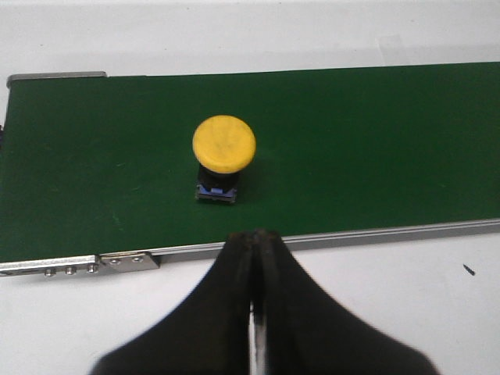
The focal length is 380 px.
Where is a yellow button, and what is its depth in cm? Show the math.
Pixel: (224, 144)
Opposite edges: (202, 122), (245, 166)
Span in pixels = sqrt((245 - 202)**2 + (166 - 122)**2) = 62 px
True span ~ 3.8 cm
Distance = focal length * true span / span in pixels = 380 * 3.8 / 62 = 23.3 cm
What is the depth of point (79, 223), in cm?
28.0
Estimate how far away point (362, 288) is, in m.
0.35
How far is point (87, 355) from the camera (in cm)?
31.0
